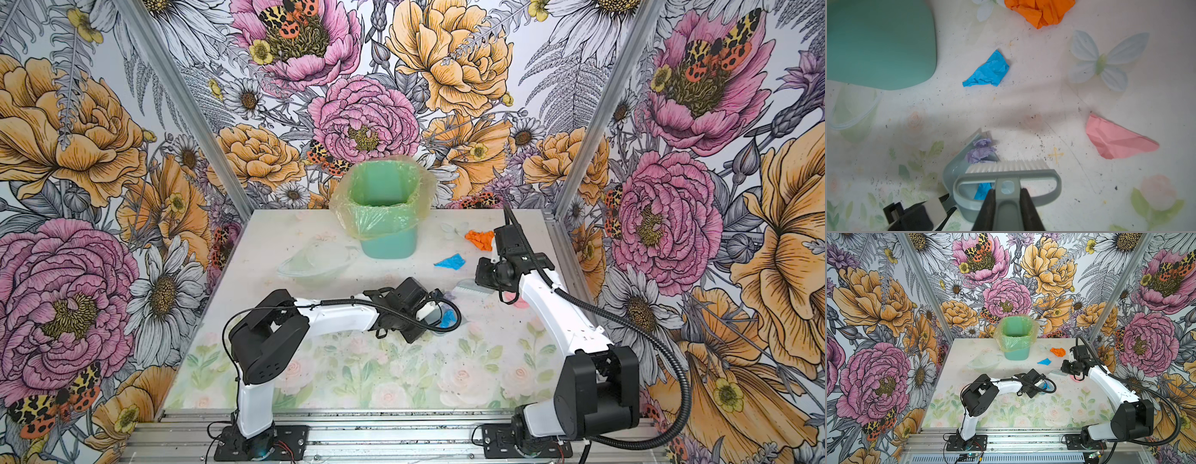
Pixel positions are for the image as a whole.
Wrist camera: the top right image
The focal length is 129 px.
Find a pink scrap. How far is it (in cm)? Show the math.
Pixel: (1118, 140)
Opposite edges: (1112, 158), (1125, 128)
Size in the image = sqrt((1125 - 1112)^2 + (158 - 128)^2) = 33 px
Physical size: about 4.7 cm
Depth = focal length * physical size / size in the image = 129 * 4.7 / 33 = 18.4 cm
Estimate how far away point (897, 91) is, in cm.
33.5
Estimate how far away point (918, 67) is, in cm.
26.3
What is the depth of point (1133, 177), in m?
0.191
